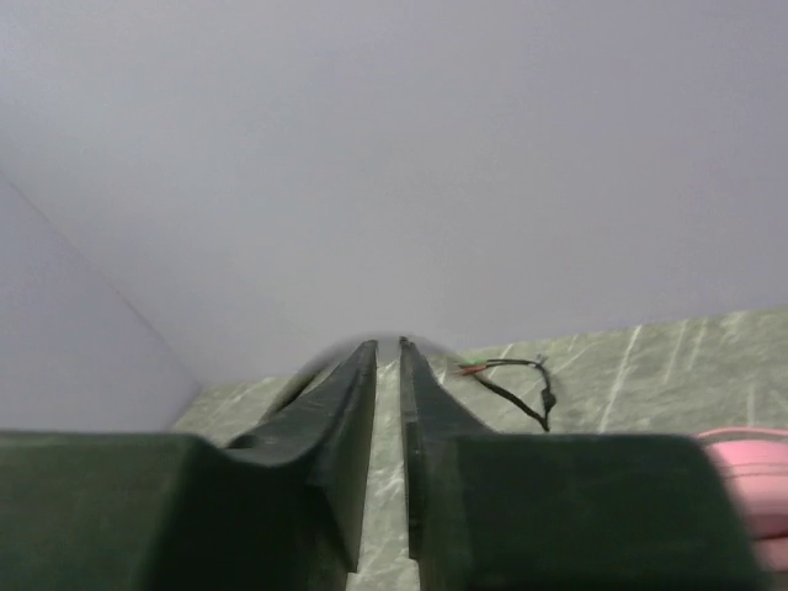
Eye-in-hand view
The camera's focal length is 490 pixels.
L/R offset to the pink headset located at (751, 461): right: 20.3 centimetres
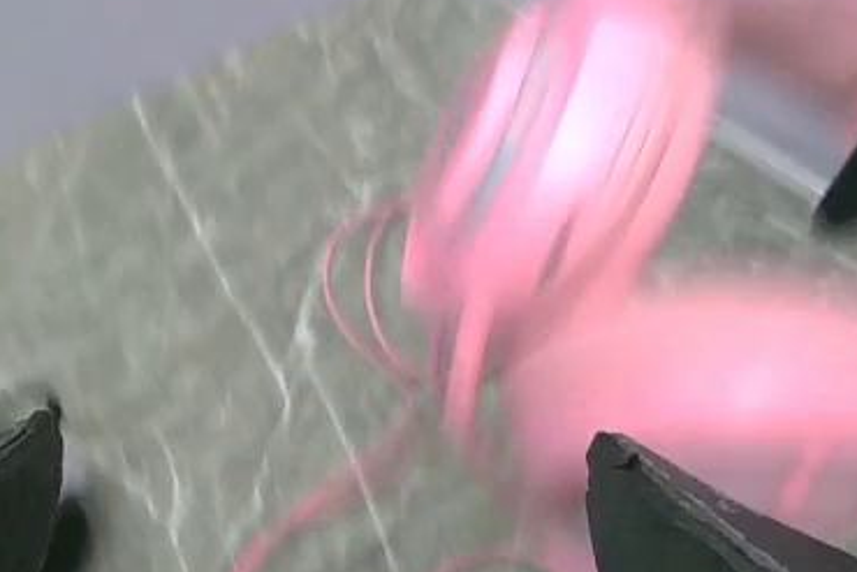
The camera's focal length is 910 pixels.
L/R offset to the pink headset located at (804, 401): right: 10.3 centimetres
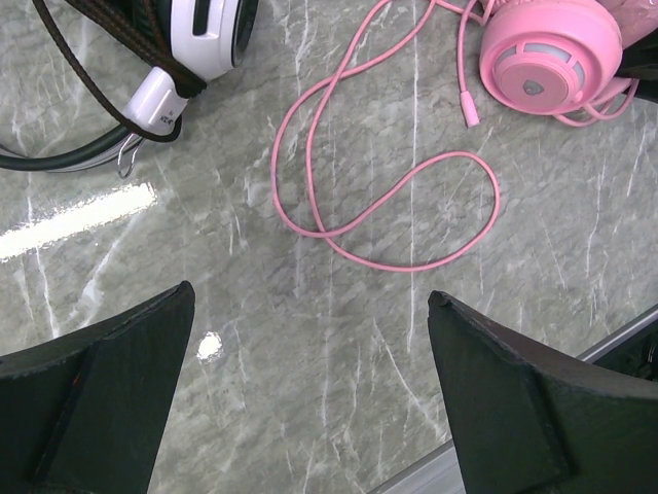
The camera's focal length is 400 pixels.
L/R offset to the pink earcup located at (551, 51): right: 16.8 centimetres
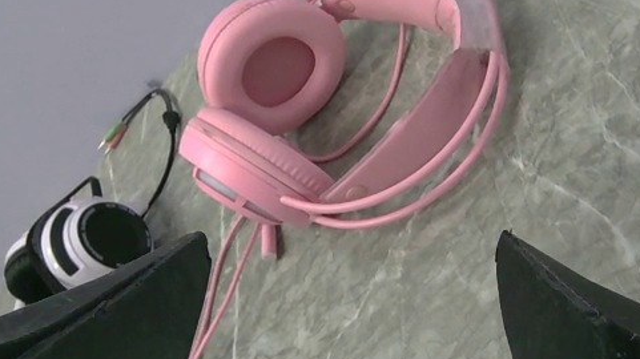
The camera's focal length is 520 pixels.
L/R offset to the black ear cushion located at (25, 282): left: 30.1 centimetres
